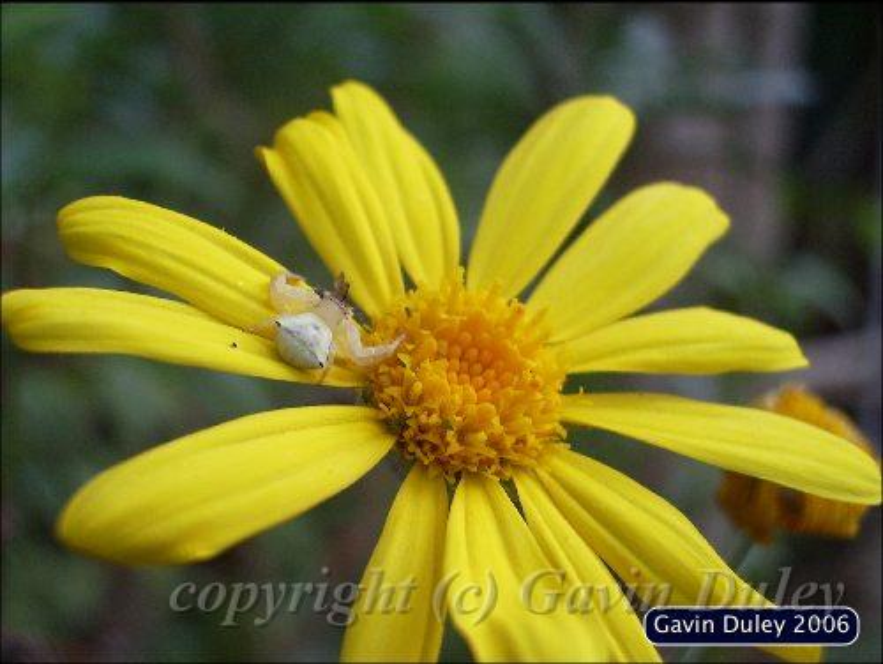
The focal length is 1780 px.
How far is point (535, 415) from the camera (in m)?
0.124
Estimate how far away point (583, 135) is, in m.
0.139
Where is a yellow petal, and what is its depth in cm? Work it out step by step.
Location: (223, 484)
Edge pixels: (60, 537), (385, 431)
Apparent span = sqrt((385 - 60)^2 + (537 - 431)^2) = 342 px
Real span: about 2.0 cm
Distance from the camera = focal length * real span / apparent span = 1780 * 2.0 / 342 = 10.4 cm
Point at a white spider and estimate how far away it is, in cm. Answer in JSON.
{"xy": [318, 325], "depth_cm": 11.7}
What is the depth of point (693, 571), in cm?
11.4
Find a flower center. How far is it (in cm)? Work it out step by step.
Location: (468, 380)
Edge pixels: (399, 304), (535, 461)
Apparent span = sqrt((535 - 399)^2 + (461 - 304)^2) = 208 px
Real span: about 1.4 cm
Distance from the camera = focal length * real span / apparent span = 1780 * 1.4 / 208 = 12.0 cm
